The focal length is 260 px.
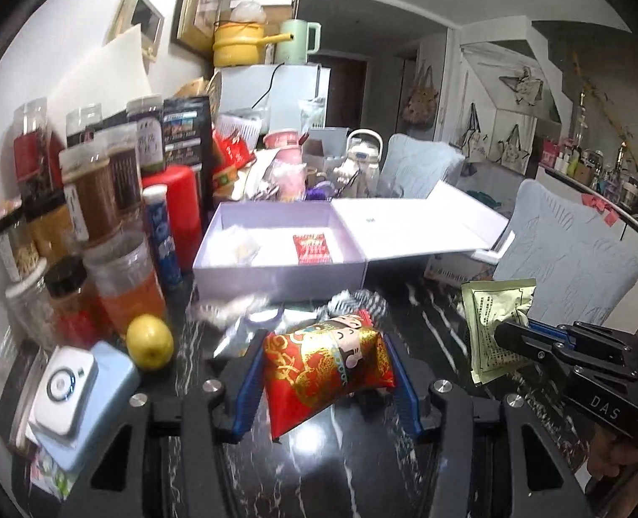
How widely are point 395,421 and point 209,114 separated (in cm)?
54.5

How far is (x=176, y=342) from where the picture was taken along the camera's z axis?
0.257 m

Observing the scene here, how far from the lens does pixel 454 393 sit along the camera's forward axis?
68 mm

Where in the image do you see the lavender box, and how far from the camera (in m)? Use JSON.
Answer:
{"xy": [279, 274], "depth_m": 0.315}

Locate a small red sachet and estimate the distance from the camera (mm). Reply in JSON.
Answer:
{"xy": [311, 248], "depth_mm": 434}

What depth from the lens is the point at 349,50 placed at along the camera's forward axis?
111.28 inches

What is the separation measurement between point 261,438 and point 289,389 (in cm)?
15.4

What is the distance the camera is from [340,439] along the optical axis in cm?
18.6

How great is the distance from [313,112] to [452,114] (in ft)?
5.286

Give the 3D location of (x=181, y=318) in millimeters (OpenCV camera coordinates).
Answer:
(-175, 75, 290)

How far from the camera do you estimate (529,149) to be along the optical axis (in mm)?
1828

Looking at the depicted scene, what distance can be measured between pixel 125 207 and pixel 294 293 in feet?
0.802

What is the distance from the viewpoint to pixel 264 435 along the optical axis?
0.603 ft

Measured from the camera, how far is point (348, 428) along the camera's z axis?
0.641ft

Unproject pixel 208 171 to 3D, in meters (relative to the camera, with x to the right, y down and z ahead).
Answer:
(-0.211, -0.169, 0.444)

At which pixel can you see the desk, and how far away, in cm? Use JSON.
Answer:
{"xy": [409, 304], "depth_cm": 35.1}

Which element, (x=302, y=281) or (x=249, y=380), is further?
(x=302, y=281)

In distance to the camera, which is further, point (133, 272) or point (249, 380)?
point (133, 272)

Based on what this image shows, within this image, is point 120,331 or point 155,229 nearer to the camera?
point 120,331

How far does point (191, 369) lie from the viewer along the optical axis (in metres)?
0.231
